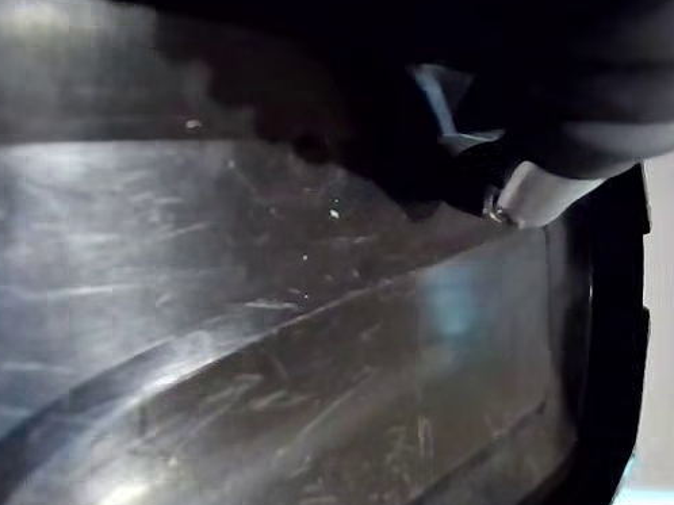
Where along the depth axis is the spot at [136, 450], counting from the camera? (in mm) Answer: 64 mm
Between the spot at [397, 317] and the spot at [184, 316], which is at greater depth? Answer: the spot at [397, 317]
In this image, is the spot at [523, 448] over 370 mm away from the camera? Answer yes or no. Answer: no
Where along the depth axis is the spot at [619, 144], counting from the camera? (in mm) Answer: 55 mm
